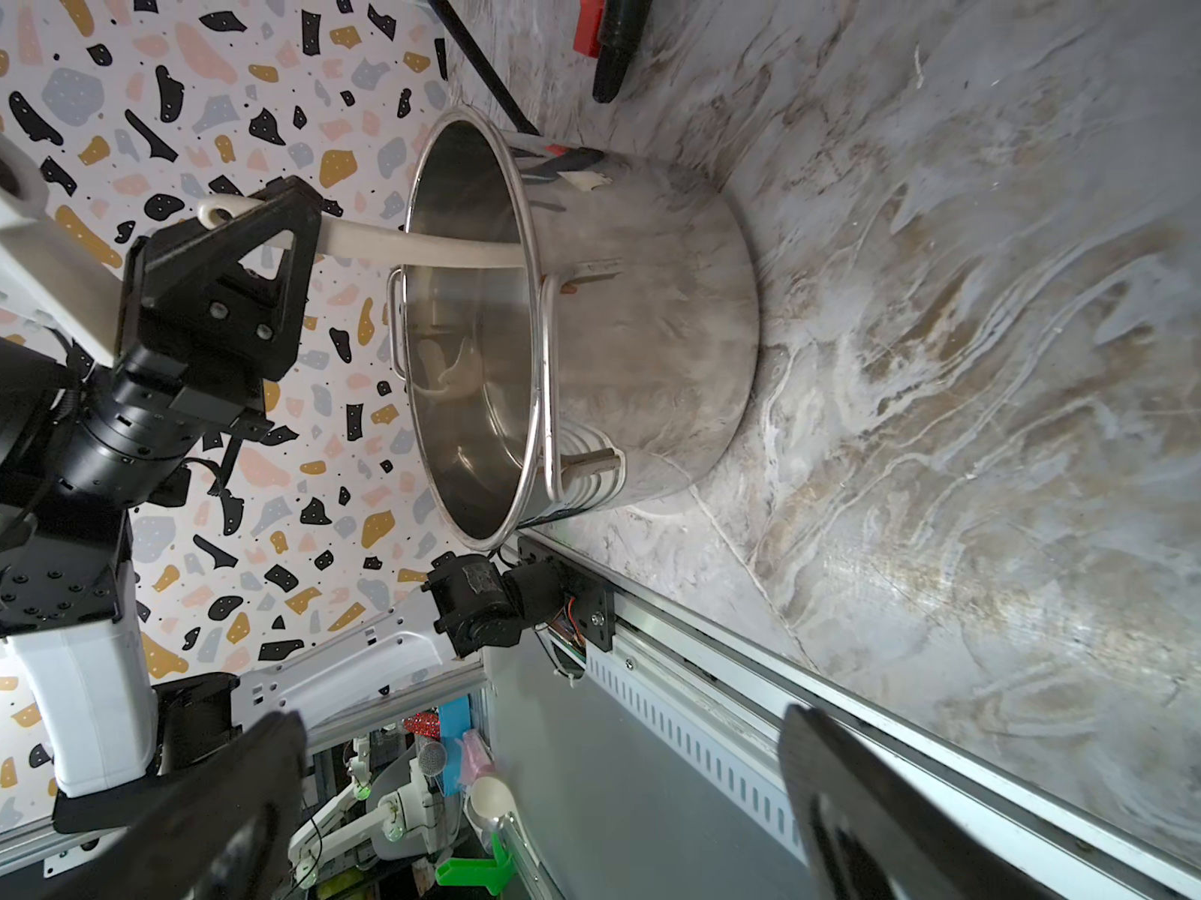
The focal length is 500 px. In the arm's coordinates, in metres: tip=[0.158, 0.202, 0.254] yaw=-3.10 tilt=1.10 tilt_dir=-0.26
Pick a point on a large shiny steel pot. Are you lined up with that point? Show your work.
Large shiny steel pot: at (575, 367)
Going straight down, the gripper lands at: (1073, 525)
Gap right in the image ≈ -0.145 m
Gap up in the image ≈ 0.056 m
Image right, in the arm's axes = (cos(yaw), sin(yaw)) = (cos(-3.10), sin(-3.10)) = (-0.999, -0.042)
Image up, in the arm's axes = (-sin(yaw), cos(yaw)) = (0.042, -0.999)
Move = gap right × image right + gap up × image up = -0.145 × (-0.999, -0.042) + 0.056 × (0.042, -0.999) = (0.147, -0.050) m
Target = tip + move = (0.158, 0.202) + (0.147, -0.050) = (0.305, 0.152) m
Distance to move = √(0.147² + (-0.050)²) = 0.155 m
Lined up (within 0.02 m)? 0.155 ≥ 0.02, so no
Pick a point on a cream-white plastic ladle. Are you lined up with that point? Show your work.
Cream-white plastic ladle: at (344, 238)
Going straight down, the gripper lands at: (1073, 525)
Gap right in the image ≈ -0.197 m
Gap up in the image ≈ 0.112 m
Image right, in the arm's axes = (cos(yaw), sin(yaw)) = (cos(-3.10), sin(-3.10)) = (-0.999, -0.042)
Image up, in the arm's axes = (-sin(yaw), cos(yaw)) = (0.042, -0.999)
Move = gap right × image right + gap up × image up = -0.197 × (-0.999, -0.042) + 0.112 × (0.042, -0.999) = (0.202, -0.104) m
Target = tip + move = (0.158, 0.202) + (0.202, -0.104) = (0.360, 0.098) m
Distance to move = √(0.202² + (-0.104)²) = 0.227 m
Lined up (within 0.02 m)? 0.227 ≥ 0.02, so no
